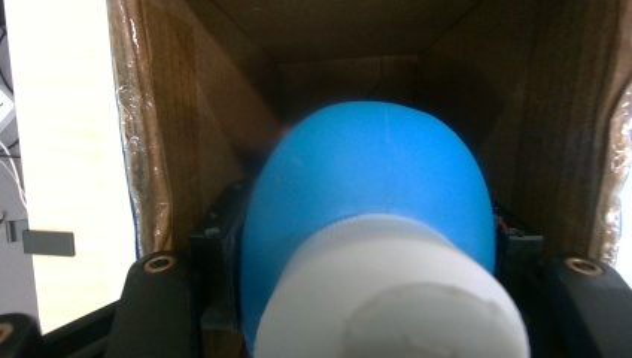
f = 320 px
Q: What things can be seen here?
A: Blue and white rounded object, cardboard box, black gripper fingers, pale tabletop
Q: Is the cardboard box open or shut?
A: The cardboard box is open at the top.
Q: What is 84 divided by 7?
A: 84 divided by 7 is 12.
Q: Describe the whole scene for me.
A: A black gripper has its fingers on either side of a smooth blue object with a white end, above an open cardboard box. The box has clear shiny tape along its edges. A pale surface and some cables are visible to the left.
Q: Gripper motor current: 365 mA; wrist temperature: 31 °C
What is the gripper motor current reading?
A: The gripper motor current is 365 mA.
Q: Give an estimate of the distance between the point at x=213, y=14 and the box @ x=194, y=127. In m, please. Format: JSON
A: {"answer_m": 0.042}
